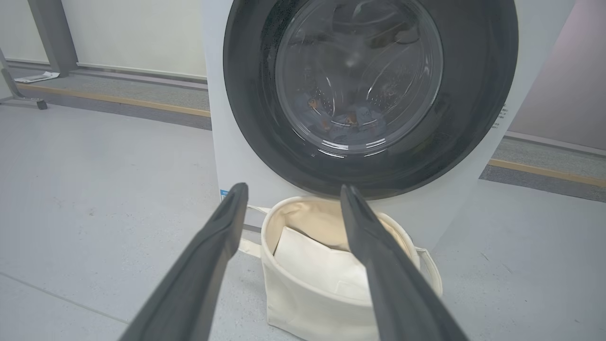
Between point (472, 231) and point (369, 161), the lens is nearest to point (369, 161).
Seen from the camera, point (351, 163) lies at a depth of 0.494 meters.
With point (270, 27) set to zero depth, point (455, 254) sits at 0.300 meters.
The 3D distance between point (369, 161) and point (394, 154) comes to 0.050 meters.
